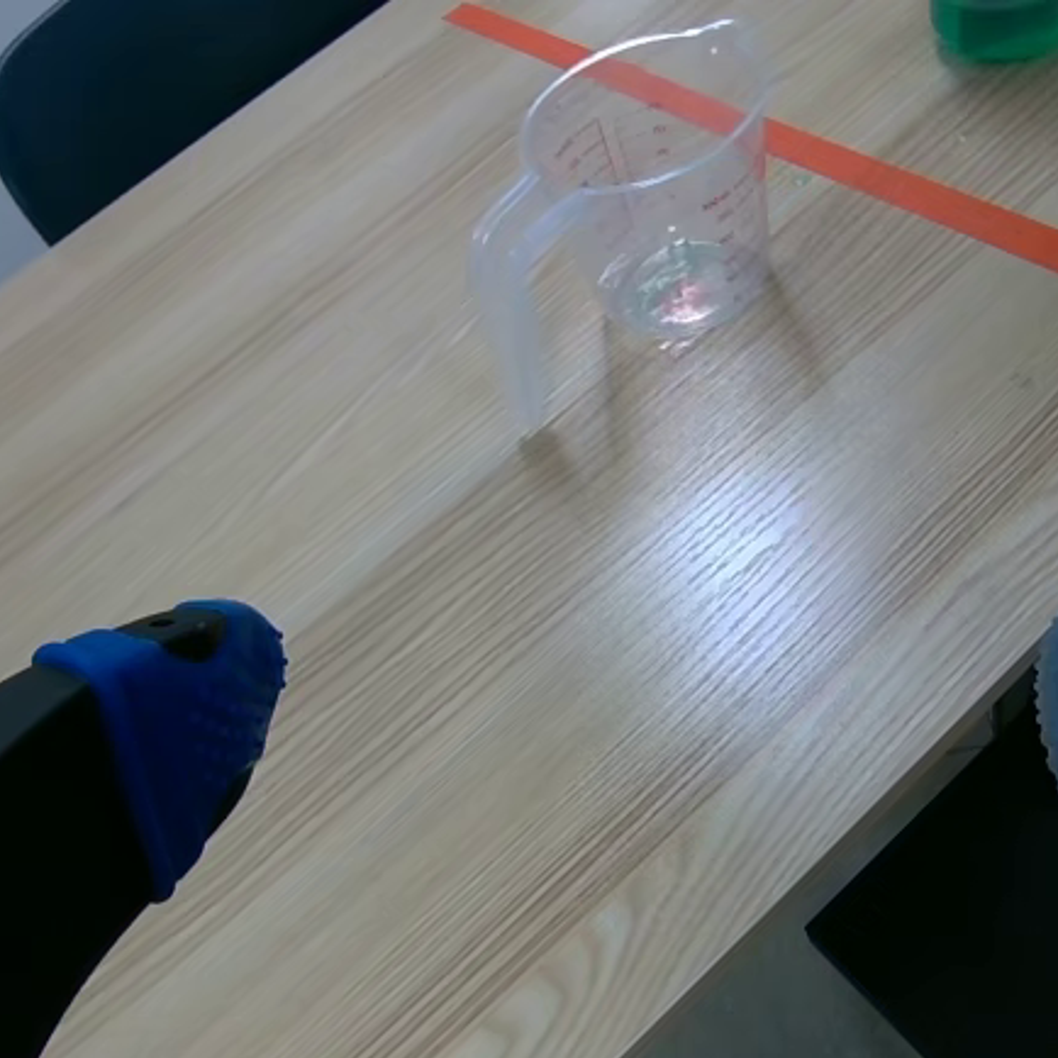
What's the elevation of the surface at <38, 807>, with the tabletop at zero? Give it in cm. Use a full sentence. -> The surface at <38, 807> is 22.4 centimeters above the tabletop.
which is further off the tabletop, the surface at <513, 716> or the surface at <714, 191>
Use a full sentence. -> The one that's higher is the surface at <714, 191>.
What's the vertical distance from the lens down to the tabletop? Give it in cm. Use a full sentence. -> The lens's height over the tabletop is 28.1 centimeters.
